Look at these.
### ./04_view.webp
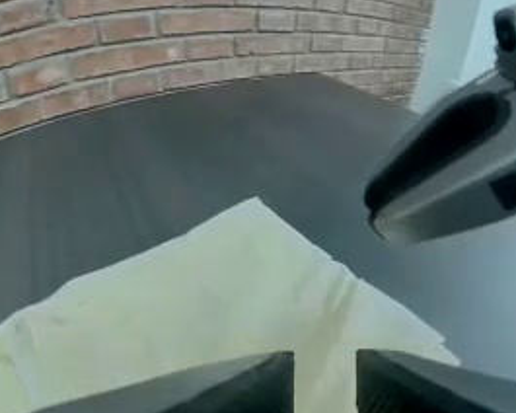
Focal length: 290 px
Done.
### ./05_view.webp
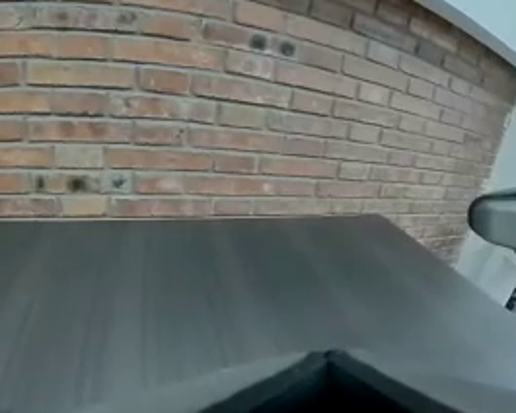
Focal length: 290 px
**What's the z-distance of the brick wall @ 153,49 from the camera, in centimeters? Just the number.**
57.4

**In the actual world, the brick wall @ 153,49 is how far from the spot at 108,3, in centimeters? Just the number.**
13.3

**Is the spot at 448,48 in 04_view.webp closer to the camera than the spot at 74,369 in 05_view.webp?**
No

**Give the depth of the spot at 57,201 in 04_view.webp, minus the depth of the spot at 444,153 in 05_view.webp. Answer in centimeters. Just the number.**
-56.2

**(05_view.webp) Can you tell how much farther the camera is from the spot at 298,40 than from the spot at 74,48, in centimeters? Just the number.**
10.4

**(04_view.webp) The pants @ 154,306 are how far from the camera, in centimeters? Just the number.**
21.9

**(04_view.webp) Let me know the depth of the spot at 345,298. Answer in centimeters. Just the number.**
22.6

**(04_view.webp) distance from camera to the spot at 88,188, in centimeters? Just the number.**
36.3

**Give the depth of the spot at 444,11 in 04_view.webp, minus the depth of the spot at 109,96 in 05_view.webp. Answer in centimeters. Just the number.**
30.5

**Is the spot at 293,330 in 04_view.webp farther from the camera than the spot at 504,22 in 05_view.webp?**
No

